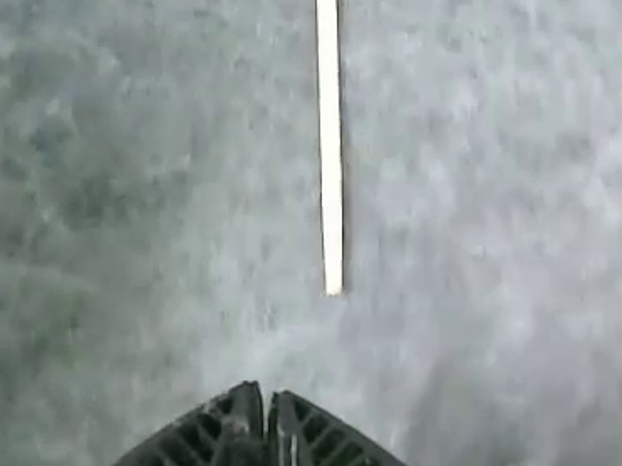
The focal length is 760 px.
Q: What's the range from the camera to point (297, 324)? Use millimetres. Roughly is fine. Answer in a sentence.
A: That's 222 mm.
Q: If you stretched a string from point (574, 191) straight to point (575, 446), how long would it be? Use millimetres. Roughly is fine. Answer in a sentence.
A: The distance is about 78 mm.
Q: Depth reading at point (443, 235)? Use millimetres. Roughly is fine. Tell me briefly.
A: Roughly 233 mm.
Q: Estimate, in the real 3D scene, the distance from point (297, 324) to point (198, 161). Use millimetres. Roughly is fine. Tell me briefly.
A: 56 mm or so.
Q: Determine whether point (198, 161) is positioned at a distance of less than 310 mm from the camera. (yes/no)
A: yes
